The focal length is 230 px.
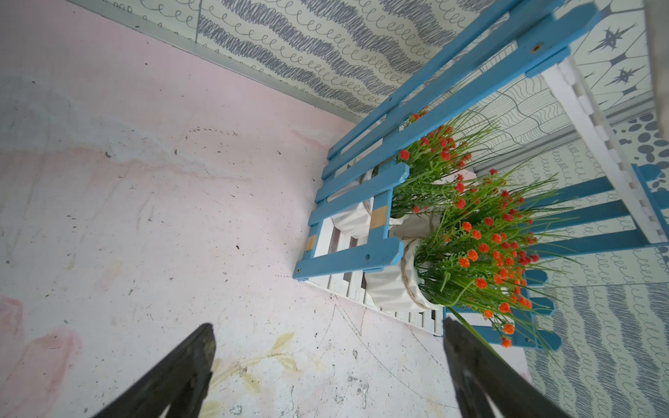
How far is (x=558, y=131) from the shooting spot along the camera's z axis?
0.605 metres

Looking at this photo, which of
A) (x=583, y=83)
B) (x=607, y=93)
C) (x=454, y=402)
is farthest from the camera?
(x=607, y=93)

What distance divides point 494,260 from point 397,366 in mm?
215

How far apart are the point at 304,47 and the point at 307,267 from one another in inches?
11.82

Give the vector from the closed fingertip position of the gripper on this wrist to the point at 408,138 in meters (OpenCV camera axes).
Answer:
(0.073, -0.107, 0.122)

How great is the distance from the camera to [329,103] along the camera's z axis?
1.497ft

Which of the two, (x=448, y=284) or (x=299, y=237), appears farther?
(x=299, y=237)

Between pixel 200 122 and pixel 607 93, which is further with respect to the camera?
pixel 607 93

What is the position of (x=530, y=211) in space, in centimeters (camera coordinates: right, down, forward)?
(25.4, 0.9, 29.6)

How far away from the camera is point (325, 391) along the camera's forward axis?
27.8 centimetres

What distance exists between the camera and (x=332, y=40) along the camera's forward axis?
34.5cm

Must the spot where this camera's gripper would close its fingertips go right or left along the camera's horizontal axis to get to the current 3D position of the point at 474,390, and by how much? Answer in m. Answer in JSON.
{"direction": "right", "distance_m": 0.050}

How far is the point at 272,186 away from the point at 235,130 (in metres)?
0.085

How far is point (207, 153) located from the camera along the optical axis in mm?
284

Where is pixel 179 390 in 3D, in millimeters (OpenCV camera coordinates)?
(-47, 55, 74)

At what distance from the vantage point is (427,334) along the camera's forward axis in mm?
399

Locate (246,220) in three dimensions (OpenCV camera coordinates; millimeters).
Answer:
(-102, 19, 286)

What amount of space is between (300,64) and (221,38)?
11.5 cm

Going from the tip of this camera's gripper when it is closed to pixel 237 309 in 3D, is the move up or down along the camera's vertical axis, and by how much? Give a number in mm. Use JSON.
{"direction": "down", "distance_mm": 56}

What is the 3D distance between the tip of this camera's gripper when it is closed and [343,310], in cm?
24.5

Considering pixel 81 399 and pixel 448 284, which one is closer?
pixel 81 399

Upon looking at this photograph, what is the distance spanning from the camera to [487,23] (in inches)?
7.89

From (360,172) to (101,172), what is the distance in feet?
0.851

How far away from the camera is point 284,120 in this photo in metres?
0.363

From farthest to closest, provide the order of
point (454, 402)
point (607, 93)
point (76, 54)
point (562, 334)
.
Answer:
point (562, 334) > point (607, 93) > point (454, 402) > point (76, 54)

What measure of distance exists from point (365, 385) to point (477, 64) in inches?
14.12

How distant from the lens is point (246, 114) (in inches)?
12.99
